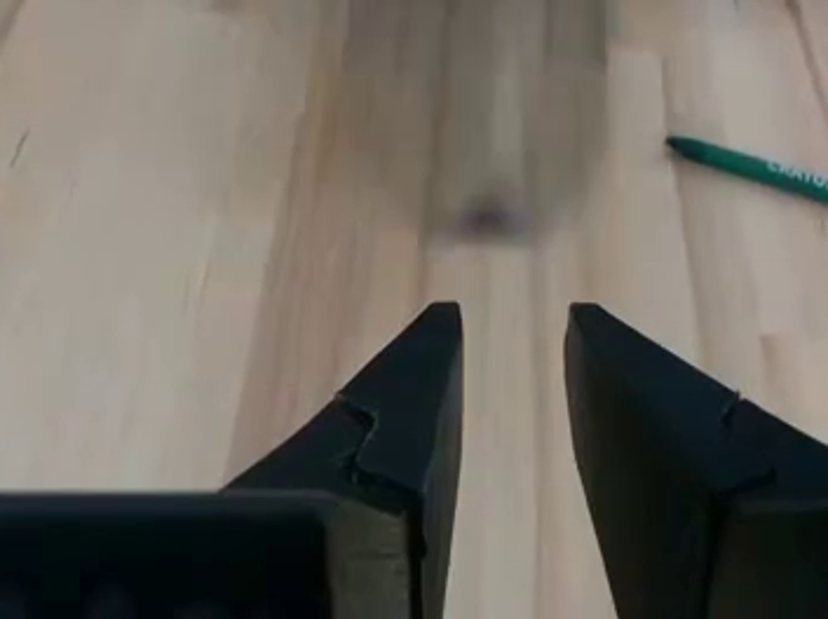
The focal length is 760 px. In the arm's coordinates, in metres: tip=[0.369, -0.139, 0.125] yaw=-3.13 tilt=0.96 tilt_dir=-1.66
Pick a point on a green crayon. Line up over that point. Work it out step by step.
Green crayon: at (782, 177)
Where the gripper would land: (425, 519)
Offset right in the image: about 0.131 m
Offset up in the image: about 0.122 m
Image right, in the arm's axes = (cos(yaw), sin(yaw)) = (cos(-3.13), sin(-3.13)) = (-1.000, -0.012)
Image up, in the arm's axes = (-sin(yaw), cos(yaw)) = (0.012, -1.000)
Move = offset right * image right + offset up * image up = 0.131 * (-1.000, -0.012) + 0.122 * (0.012, -1.000) = (-0.130, -0.124) m
Target = tip + move = (0.369, -0.139) + (-0.130, -0.124) = (0.239, -0.263) m
Distance to move = sqrt((-0.130)^2 + (-0.124)^2) = 0.180 m
Lined up before moving (within 0.02 m)? 0.180 >= 0.02, so no
